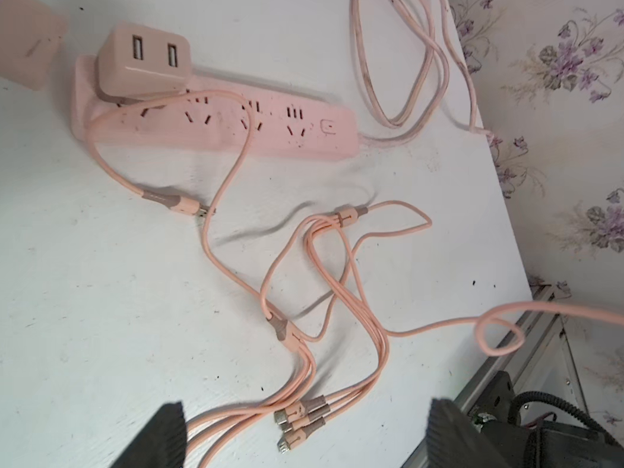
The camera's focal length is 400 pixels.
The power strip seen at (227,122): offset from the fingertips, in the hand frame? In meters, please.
About 0.059 m left, 0.003 m up and 0.212 m forward.
